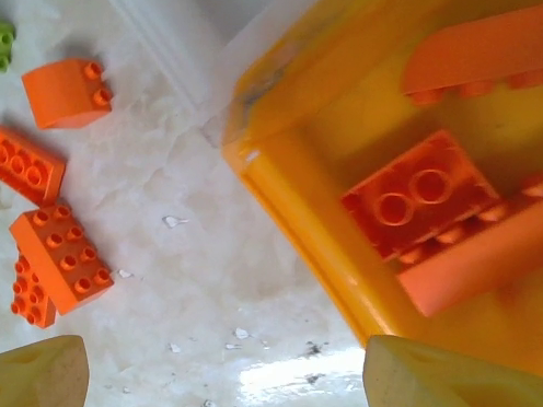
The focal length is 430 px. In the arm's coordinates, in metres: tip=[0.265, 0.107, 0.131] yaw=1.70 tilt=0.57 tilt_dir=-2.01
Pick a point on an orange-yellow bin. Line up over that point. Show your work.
Orange-yellow bin: pixel (310, 200)
Spot straight below the gripper: (324, 257)
Offset right in the image: about -0.007 m
Offset up in the image: about 0.021 m
Image right, in the arm's axes = (cos(yaw), sin(yaw)) = (cos(1.70), sin(1.70)) = (-0.129, 0.992)
Image up, in the arm's axes = (-sin(yaw), cos(yaw)) = (-0.992, -0.129)
Move = offset right * image right + offset up * image up = -0.007 * (-0.129, 0.992) + 0.021 * (-0.992, -0.129) = (-0.020, -0.010) m
Goal = tip + move = (0.265, 0.107) + (-0.020, -0.010) = (0.245, 0.097) m
Distance to move = sqrt((-0.020)^2 + (-0.010)^2) = 0.022 m
Lined up to begin with (within 0.02 m)? 0.022 >= 0.02, so no
